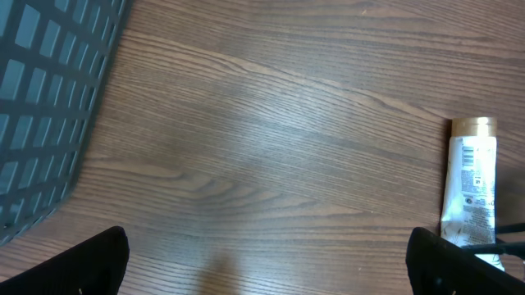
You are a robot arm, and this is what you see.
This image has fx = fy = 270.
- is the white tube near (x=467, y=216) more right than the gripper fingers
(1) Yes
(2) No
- 1
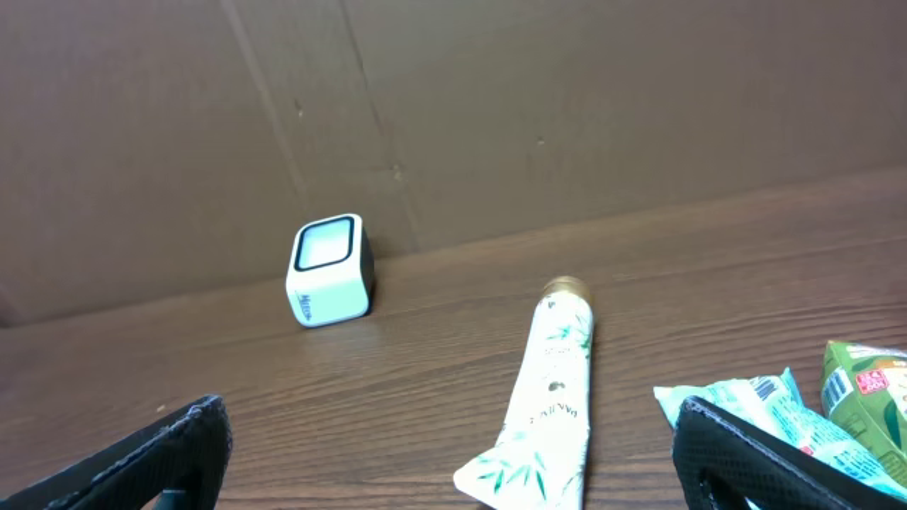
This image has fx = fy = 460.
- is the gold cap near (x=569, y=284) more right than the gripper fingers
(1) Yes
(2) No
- 1
